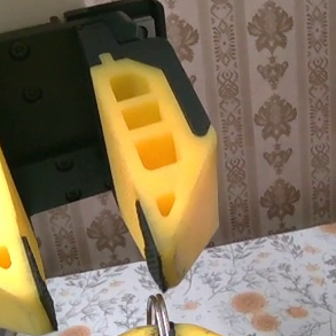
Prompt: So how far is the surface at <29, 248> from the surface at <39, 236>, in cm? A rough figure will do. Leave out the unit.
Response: 62

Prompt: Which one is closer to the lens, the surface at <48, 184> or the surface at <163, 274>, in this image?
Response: surface at <163, 274>

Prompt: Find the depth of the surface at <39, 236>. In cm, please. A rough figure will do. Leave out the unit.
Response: 69

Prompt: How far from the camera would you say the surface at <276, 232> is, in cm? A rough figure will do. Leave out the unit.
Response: 75

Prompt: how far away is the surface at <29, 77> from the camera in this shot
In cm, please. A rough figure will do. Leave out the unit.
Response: 15

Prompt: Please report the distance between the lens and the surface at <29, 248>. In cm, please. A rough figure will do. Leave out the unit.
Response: 10

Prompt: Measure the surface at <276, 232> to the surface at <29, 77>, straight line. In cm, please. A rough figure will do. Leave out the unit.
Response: 66

